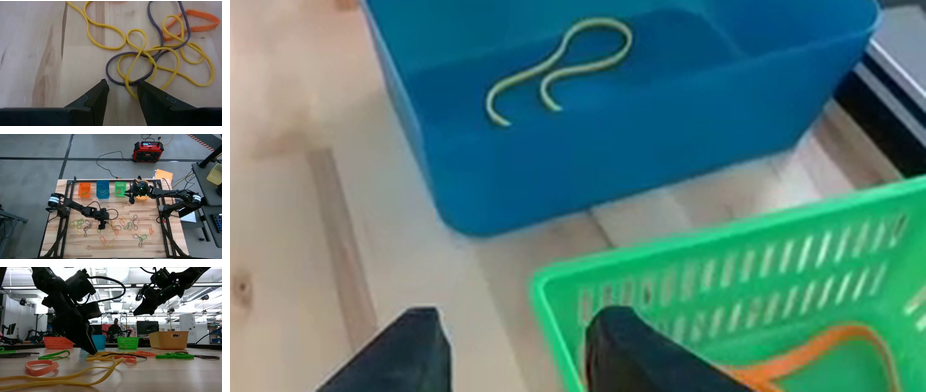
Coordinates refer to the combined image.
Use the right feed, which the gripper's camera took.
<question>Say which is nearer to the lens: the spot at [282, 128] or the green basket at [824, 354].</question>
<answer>The green basket at [824, 354]</answer>
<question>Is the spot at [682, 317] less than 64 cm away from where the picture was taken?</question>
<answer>Yes</answer>
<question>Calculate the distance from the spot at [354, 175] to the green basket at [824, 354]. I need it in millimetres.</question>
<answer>198 mm</answer>
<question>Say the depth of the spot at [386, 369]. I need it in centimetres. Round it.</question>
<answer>8 cm</answer>
